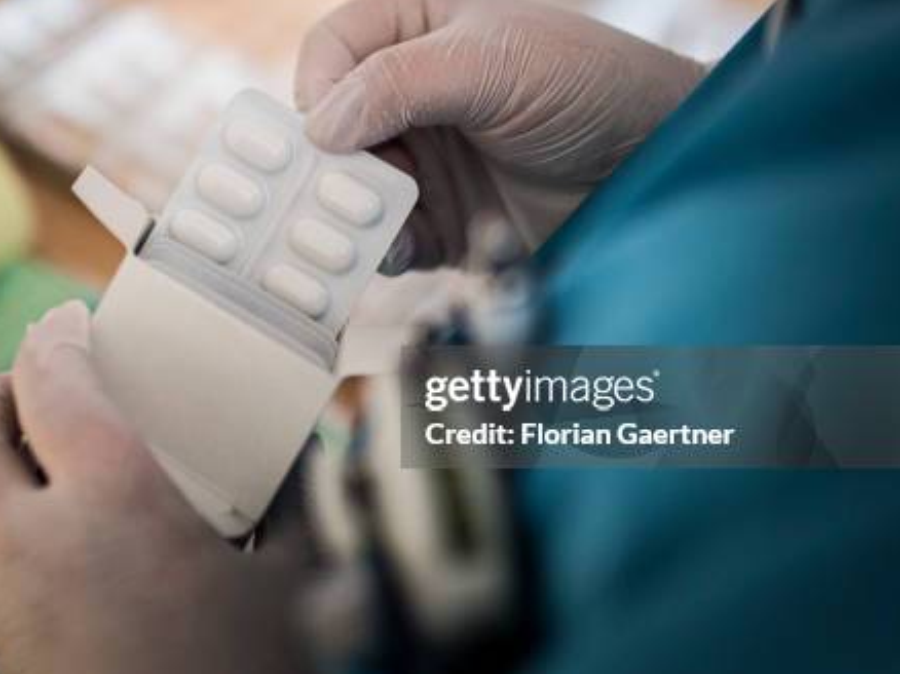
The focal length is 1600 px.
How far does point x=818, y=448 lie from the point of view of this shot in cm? 33.5 centimeters.
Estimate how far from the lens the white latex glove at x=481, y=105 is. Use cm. 45.1 centimeters.
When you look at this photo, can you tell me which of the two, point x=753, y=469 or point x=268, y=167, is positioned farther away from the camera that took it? Point x=268, y=167.
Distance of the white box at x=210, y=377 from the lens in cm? 39.7 centimeters.
